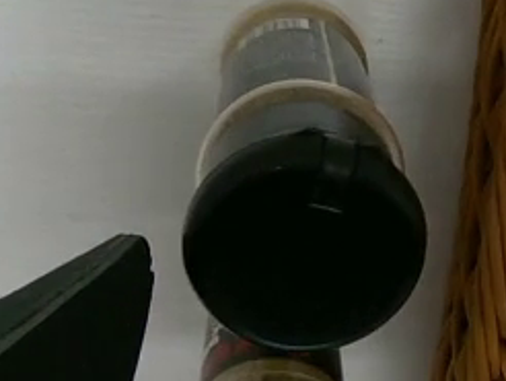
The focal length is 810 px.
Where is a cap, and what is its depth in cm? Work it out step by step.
Position in the image: (303, 235)
Endpoints: (184, 239), (424, 239)
Apparent size = 424 - 184 = 240 px
True size: about 3.9 cm
Distance from the camera = focal length * true size / apparent size = 810 * 3.9 / 240 = 13.2 cm
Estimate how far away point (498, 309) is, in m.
0.194
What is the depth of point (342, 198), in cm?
12.8
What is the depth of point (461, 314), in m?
0.244
